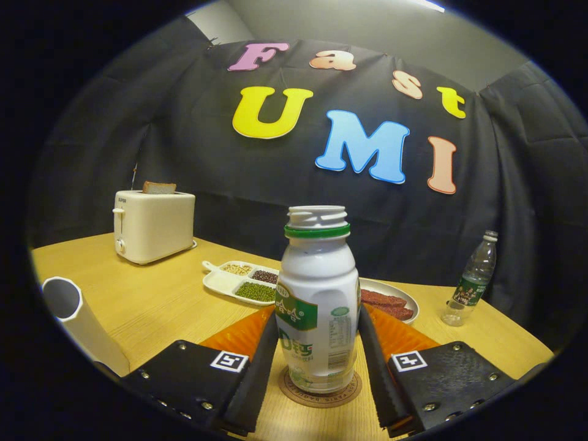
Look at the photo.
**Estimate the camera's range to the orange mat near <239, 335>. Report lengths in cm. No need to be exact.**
Roughly 9 cm from the viewpoint.

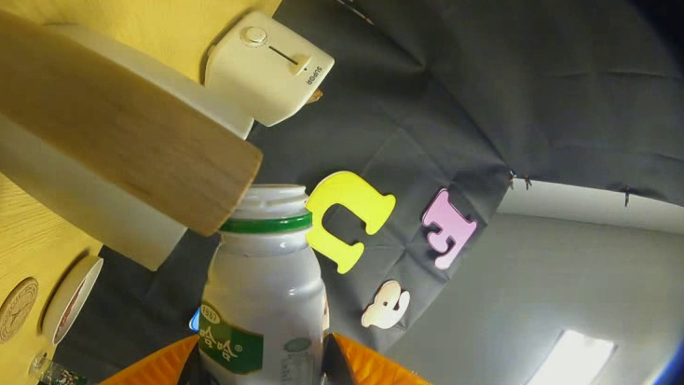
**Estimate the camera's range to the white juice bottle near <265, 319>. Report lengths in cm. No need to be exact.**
Roughly 9 cm from the viewpoint.

